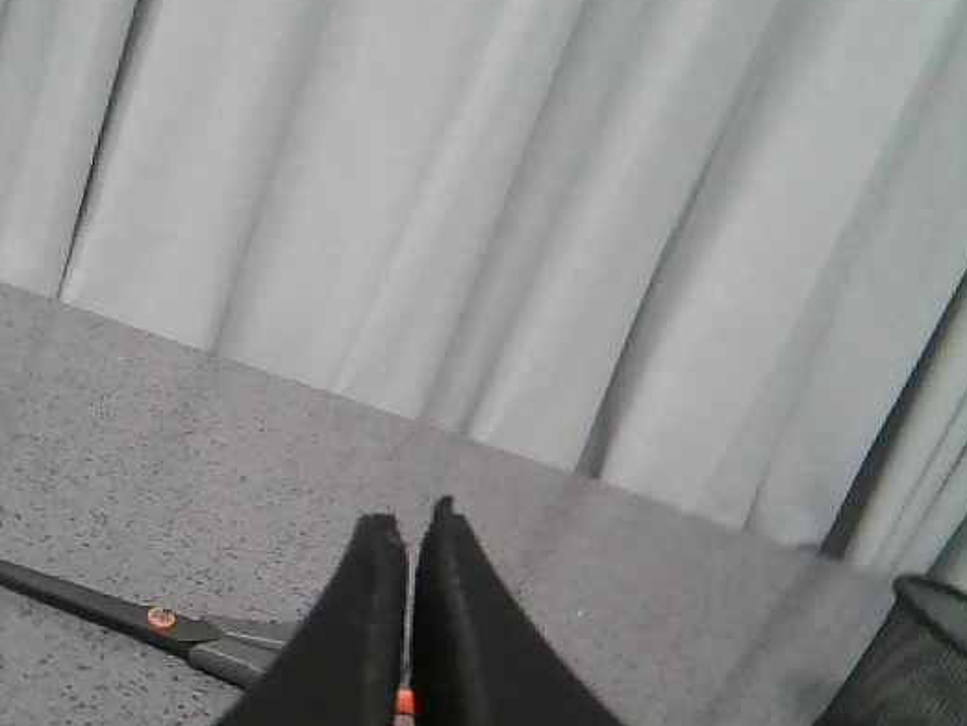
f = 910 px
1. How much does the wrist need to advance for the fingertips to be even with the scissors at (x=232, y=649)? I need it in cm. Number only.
19.2
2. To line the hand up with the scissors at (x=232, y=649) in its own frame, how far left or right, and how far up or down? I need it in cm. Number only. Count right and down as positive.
[-6.8, 17.2]
